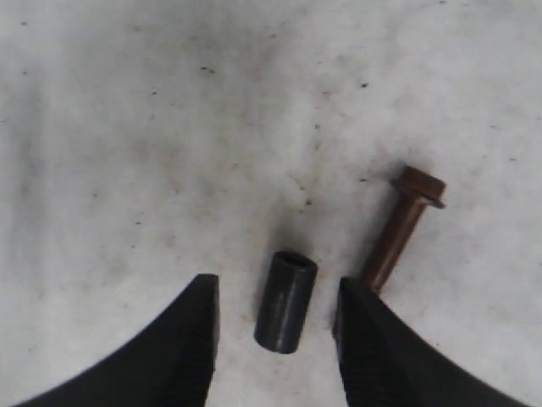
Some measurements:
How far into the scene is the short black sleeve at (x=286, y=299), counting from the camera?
I'd estimate 15.6 cm.
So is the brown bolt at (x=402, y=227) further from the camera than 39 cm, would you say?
No
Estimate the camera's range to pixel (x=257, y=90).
That's 16.1 cm.
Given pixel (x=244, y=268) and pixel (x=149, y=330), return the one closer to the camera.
Pixel (x=149, y=330) sits closer.
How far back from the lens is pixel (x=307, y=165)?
Somewhere near 16.5 cm.
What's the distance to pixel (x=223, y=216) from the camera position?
Pixel (x=223, y=216) sits about 16.8 cm away.
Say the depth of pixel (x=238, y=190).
The camera is 16.6 cm from pixel (x=238, y=190).
